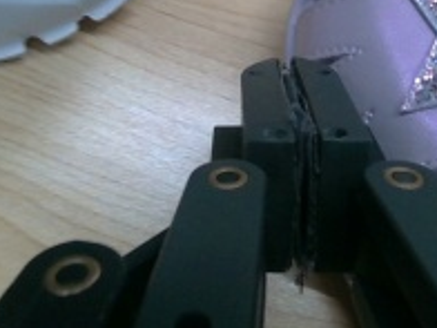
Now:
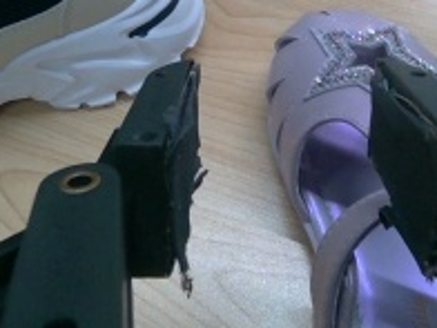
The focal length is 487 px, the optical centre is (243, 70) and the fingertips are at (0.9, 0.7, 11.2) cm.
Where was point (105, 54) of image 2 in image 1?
out of view
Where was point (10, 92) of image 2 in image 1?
out of view
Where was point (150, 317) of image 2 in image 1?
out of view
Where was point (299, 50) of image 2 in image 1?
[371, 6]
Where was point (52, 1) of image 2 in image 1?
out of view
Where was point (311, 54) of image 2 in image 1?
[398, 21]
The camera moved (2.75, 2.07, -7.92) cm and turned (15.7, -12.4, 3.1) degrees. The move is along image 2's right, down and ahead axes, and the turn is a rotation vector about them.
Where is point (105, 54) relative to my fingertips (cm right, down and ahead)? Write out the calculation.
Match in image 1: out of view, so can't triangulate
Depth ≈ 19.9 cm
Right of the camera = (x − centre x) × depth / focal length = (105 − 243) × 19.9 / 487 = -5.6 cm
Down from the camera = (y − centre y) × depth / focal length = (54 − 70) × 19.9 / 487 = -0.7 cm
From the fingertips = (right, down, depth) − fingertips = (-5.6, -0.7, 19.9) − (0.9, 0.7, 11.2) = (-6.5, -1.4, 8.7) cm
Between the fingers? no
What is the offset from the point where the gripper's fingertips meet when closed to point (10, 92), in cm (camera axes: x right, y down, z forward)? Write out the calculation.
Match in image 1: out of view, so can't triangulate
Depth ≈ 20.0 cm
Right of the camera = (x − centre x) × depth / focal length = (10 − 243) × 20.0 / 487 = -9.6 cm
Down from the camera = (y − centre y) × depth / focal length = (92 − 70) × 20.0 / 487 = 0.9 cm
From the fingertips = (right, down, depth) − fingertips = (-9.6, 0.9, 20.0) − (0.9, 0.7, 11.2) = (-10.5, 0.2, 8.8) cm
Between the fingers? no
